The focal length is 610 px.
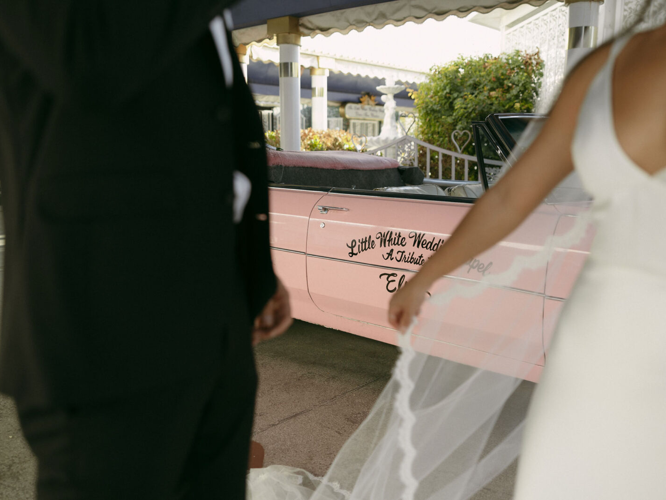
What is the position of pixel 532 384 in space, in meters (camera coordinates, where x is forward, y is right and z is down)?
(2.17, 0.71, 0.48)

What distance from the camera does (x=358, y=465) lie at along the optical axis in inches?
65.7

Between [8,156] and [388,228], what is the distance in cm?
206

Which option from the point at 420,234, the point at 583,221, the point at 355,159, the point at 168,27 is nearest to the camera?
the point at 168,27

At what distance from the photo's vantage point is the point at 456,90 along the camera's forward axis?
8142 mm

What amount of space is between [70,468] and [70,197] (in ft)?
1.12

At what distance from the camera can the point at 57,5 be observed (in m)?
0.67

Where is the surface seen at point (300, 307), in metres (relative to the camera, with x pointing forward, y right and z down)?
(3.27, -0.17, 0.31)

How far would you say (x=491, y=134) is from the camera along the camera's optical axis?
107 inches

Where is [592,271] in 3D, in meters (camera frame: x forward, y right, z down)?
(0.95, 0.41, 0.03)

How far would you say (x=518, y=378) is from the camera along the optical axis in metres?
1.49

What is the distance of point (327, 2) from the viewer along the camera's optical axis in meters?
6.34

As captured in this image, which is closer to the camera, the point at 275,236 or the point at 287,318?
the point at 287,318

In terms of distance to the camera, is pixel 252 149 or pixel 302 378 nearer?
pixel 252 149

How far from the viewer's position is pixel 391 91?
11.5 metres

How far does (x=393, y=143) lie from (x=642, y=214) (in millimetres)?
6555

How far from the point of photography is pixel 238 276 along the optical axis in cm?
94

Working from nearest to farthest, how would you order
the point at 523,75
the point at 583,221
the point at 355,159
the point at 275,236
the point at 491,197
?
the point at 491,197 → the point at 583,221 → the point at 275,236 → the point at 355,159 → the point at 523,75

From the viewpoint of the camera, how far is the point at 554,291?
1692 millimetres

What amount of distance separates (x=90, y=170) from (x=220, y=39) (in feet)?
0.84

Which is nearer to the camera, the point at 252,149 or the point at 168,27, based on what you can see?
the point at 168,27

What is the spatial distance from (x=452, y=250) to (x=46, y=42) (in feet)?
2.30

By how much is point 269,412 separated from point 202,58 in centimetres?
204
